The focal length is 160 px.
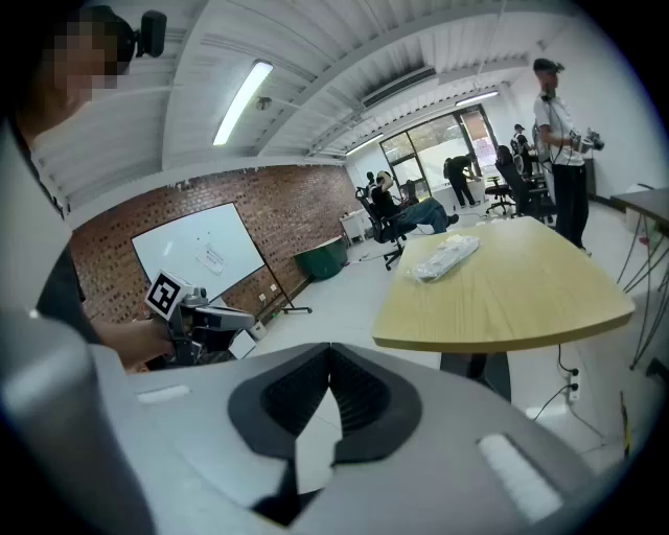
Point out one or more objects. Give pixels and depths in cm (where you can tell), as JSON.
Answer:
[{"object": "bag", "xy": [448, 256], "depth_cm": 45.2}, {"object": "table", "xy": [534, 299]}]

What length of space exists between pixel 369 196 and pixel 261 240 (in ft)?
6.004

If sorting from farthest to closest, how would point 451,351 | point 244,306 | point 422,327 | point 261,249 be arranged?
1. point 261,249
2. point 244,306
3. point 422,327
4. point 451,351

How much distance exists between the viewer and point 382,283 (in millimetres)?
2009

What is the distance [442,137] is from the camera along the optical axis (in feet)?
10.931

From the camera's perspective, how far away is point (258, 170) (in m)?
2.560

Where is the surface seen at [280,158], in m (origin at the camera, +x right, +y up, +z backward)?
(-1.136, 2.352, -2.973)

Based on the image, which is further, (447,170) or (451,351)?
(447,170)

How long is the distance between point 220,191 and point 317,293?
7.424ft

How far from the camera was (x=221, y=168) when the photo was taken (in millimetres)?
2018

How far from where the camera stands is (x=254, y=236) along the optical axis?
7.842 ft

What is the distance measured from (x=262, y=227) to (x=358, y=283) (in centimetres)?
183.1

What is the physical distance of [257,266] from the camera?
178.4 centimetres

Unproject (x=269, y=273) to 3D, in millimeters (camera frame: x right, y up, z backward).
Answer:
(-1044, -124, -2491)

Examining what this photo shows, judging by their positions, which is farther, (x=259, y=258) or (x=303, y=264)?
(x=303, y=264)

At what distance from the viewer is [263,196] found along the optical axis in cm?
260.3

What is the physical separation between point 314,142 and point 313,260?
2.956 meters

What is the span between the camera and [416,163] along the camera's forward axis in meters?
4.107
